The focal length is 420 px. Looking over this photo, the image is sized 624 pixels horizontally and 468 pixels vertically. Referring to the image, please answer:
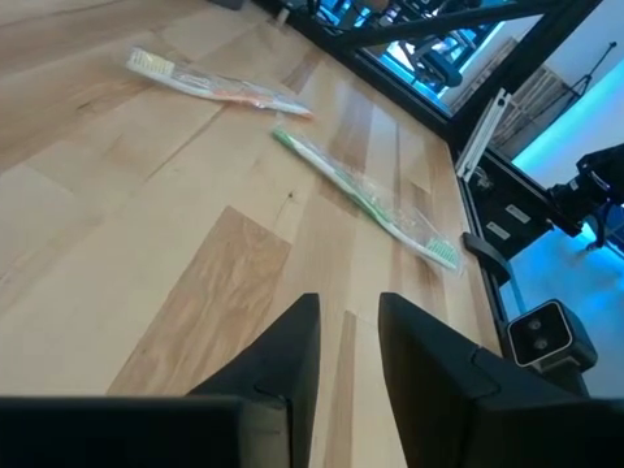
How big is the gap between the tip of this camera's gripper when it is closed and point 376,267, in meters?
0.192

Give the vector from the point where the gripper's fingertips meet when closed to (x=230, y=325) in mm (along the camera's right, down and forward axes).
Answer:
(-49, 22, 85)

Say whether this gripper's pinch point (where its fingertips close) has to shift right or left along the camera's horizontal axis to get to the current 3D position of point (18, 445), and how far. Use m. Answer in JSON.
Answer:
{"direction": "left", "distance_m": 0.036}

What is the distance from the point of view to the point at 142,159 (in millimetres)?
238

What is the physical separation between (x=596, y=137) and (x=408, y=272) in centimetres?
430.6

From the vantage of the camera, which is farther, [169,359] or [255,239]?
[255,239]

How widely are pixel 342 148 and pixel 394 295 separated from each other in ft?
1.041

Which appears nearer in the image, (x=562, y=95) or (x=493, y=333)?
(x=493, y=333)

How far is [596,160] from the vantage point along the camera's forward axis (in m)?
0.662

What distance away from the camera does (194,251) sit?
0.213 meters

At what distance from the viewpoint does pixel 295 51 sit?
532 mm

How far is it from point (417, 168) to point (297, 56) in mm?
204

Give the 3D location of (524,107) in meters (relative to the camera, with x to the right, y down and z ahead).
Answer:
(2.165, -1.291, 4.244)

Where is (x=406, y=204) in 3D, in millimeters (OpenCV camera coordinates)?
(90, -28, 401)

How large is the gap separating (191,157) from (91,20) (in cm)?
14.4

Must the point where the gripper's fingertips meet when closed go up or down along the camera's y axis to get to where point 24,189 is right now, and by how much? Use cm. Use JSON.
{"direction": "up", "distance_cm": 3.9}

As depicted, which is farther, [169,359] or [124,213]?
[124,213]

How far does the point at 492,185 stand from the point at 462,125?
0.118m

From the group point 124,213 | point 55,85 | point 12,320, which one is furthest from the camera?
point 55,85

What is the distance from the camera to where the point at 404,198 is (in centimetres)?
41.1

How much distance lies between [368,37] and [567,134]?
3.966 metres

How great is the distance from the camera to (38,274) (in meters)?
0.161

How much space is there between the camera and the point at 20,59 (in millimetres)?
236

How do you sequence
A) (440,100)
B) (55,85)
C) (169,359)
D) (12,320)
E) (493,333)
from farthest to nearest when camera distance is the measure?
(440,100), (493,333), (55,85), (169,359), (12,320)

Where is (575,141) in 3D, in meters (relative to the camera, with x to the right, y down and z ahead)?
(2.404, -0.848, 3.788)

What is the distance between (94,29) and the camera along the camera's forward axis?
11.85 inches

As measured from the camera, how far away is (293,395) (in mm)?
57
